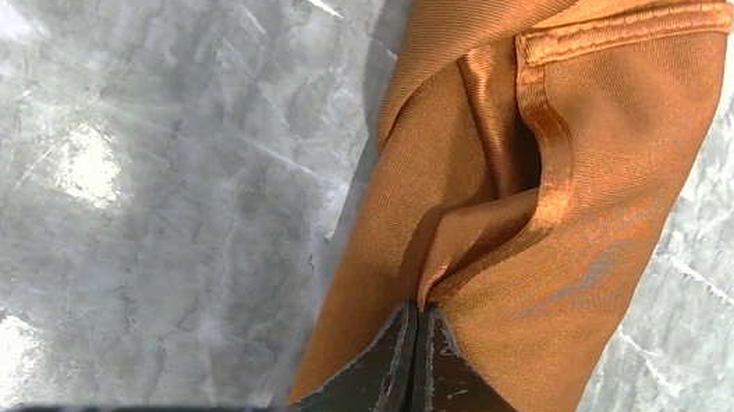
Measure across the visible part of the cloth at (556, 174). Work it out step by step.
Actual size ~ 7.9 cm
Edges: (379, 120), (668, 208)
Size in the image = sqrt((668 - 379)**2 + (208 - 120)**2) = 302 px
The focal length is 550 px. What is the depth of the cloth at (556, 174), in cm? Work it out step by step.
Depth = focal length * actual size / size in the image = 550 * 7.9 / 302 = 14.4 cm
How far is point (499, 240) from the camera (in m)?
0.14
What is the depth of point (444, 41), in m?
0.12
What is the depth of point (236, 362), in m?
0.14
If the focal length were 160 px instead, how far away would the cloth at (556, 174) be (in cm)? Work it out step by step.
Depth = focal length * actual size / size in the image = 160 * 7.9 / 302 = 4.2 cm
